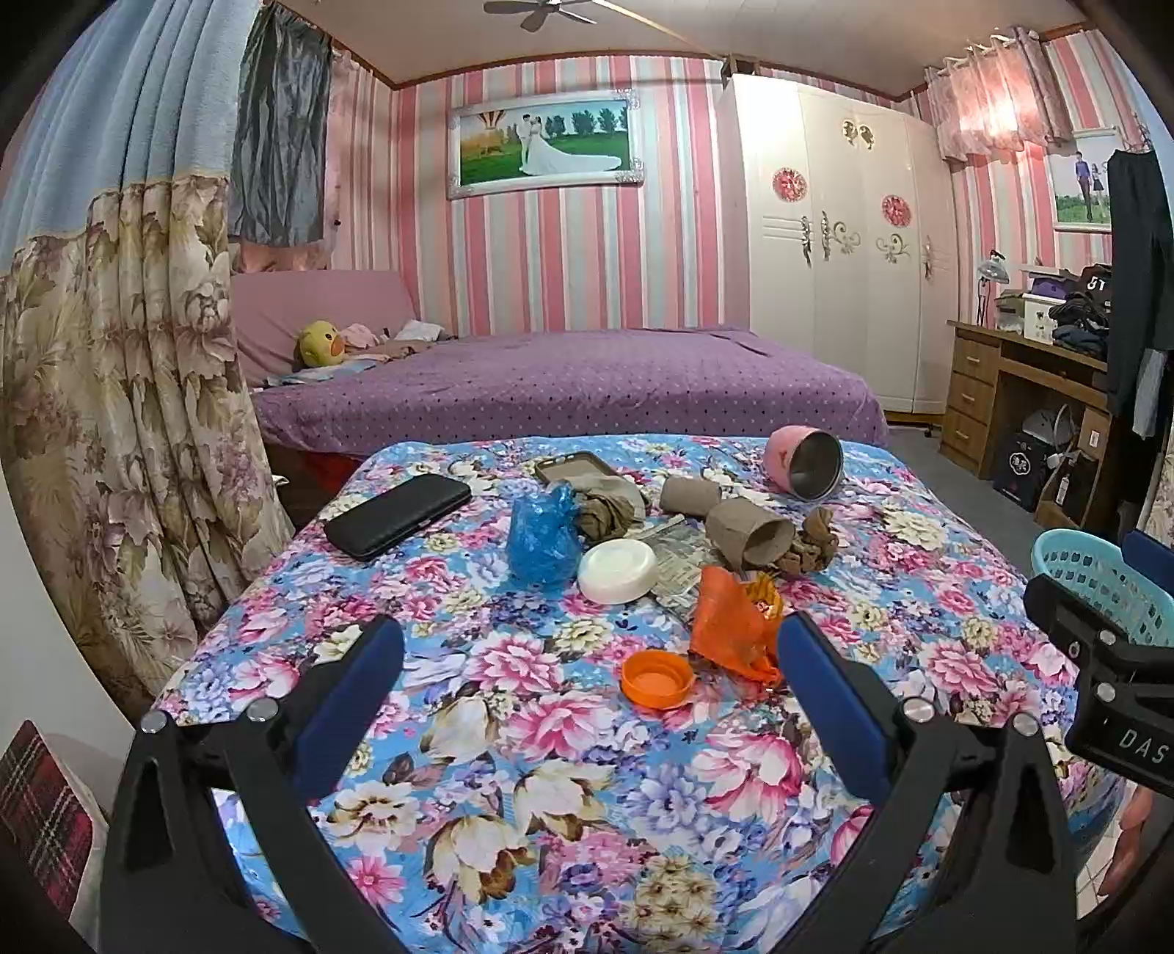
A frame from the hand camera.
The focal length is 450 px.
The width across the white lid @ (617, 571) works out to 6 cm.
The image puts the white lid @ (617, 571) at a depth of 32 cm.
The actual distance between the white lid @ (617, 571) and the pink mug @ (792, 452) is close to 23 cm.
